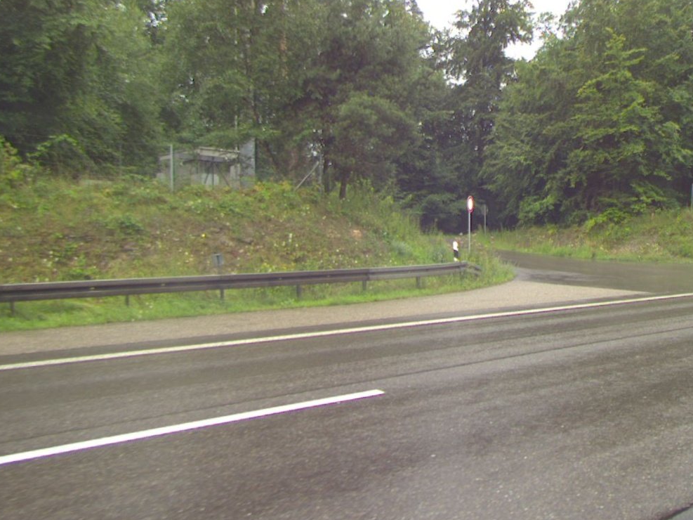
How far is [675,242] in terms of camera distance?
3408 cm

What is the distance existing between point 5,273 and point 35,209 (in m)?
1.92

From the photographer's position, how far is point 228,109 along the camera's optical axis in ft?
72.4

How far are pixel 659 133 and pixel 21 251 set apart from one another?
32.8 meters

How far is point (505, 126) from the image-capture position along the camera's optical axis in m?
45.2

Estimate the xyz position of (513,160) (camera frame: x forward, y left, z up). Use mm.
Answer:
(45540, -11189, 6391)

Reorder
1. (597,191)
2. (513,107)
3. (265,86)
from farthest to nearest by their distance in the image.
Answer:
(513,107) → (597,191) → (265,86)

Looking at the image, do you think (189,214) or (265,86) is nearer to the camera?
(189,214)

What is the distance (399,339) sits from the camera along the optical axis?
9687mm

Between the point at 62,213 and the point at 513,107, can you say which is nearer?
the point at 62,213

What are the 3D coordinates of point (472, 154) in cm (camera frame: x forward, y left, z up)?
(6541, -1201, 968)

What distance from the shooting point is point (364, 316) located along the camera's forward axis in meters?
13.0

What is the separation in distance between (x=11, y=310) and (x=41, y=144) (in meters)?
8.54

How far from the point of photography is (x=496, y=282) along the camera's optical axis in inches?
819

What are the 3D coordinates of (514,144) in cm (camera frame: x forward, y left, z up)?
(4342, -1073, 706)

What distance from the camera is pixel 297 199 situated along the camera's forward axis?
1997 cm

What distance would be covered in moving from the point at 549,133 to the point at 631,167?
24.2 feet

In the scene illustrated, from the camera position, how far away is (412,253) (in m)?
21.7

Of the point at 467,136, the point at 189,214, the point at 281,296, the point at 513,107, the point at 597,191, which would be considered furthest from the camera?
the point at 467,136

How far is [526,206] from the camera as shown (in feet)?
145

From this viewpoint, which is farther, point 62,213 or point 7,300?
point 62,213

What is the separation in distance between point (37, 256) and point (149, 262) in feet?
7.18

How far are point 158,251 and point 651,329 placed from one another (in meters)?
10.8
